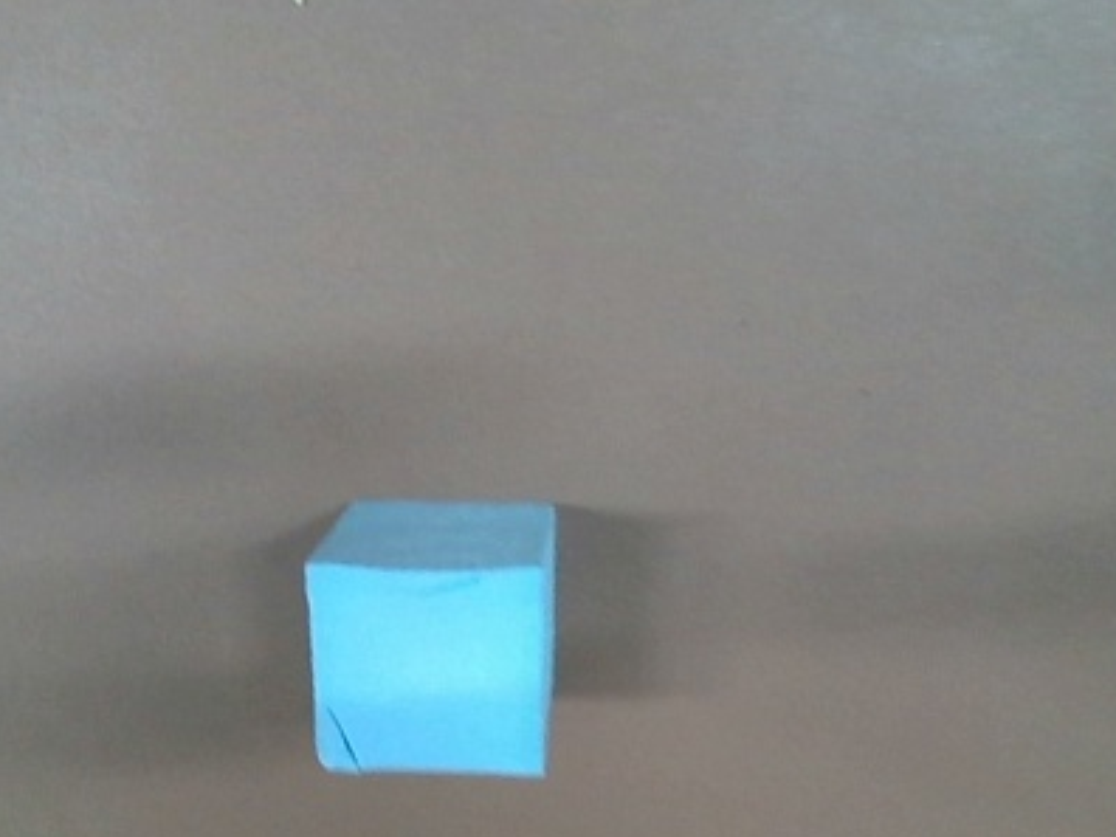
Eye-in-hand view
Find the distance between the blue block @ <429, 593> and the camera. -> Roughly 27.1 centimetres.
Give me the width of the blue block @ <429, 593>, please. -> Close to 6.0 centimetres.
